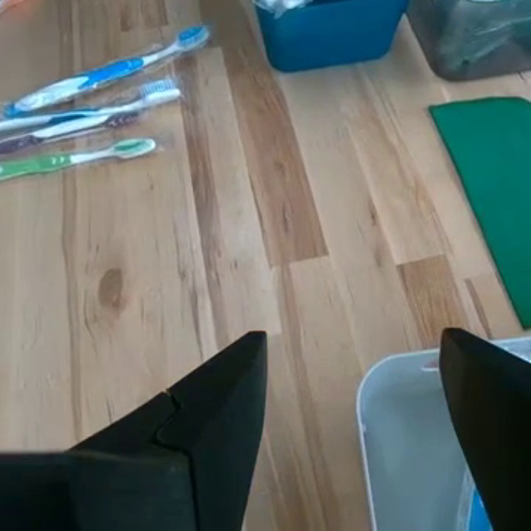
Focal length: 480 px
closer to TCP (the toothbrush located at (94,79)/the white bin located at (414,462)) - the white bin
